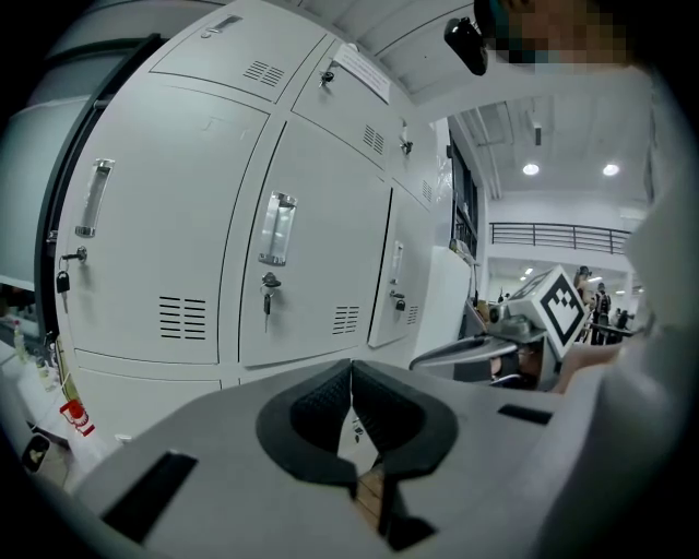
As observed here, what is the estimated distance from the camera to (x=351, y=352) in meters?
0.375

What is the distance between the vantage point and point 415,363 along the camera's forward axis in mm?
155

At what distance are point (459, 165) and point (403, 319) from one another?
18.483 ft

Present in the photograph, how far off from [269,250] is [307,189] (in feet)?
0.410

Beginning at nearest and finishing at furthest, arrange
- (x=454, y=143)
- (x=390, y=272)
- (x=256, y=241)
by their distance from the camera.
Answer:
(x=256, y=241) < (x=390, y=272) < (x=454, y=143)

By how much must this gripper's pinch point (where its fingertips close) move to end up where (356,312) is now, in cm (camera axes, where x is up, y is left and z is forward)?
(-2.2, -0.6, 25.9)

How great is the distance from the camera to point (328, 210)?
28.9 cm

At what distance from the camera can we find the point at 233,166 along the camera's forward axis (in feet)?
0.604

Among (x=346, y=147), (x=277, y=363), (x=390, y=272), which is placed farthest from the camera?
(x=390, y=272)

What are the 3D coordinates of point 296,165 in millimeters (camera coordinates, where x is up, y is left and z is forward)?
(195, 92, 242)

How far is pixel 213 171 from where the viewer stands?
0.169 m

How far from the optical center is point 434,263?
597mm

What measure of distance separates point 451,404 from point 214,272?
0.275 m

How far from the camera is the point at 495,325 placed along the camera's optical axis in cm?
15.4

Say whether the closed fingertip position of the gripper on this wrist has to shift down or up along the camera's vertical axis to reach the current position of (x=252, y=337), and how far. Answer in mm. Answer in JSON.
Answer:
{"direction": "down", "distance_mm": 36}

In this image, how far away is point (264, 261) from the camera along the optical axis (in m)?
0.225

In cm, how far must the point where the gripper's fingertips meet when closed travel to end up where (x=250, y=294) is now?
18.9

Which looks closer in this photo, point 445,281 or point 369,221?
point 369,221

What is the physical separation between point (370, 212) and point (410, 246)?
7.09 inches

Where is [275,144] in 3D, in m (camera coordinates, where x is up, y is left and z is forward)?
(0.224, 0.124, 0.215)

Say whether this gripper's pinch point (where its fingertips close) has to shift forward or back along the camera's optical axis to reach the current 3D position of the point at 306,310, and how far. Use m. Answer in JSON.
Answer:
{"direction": "forward", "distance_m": 0.172}

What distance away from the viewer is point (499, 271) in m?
4.996

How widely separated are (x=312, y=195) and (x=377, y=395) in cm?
29.3

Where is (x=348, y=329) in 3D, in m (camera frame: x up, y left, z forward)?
(-0.111, 0.003, 0.359)

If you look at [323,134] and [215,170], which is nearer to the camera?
[215,170]

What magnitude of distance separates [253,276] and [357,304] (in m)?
0.224

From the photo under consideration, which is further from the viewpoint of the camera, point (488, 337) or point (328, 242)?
point (328, 242)
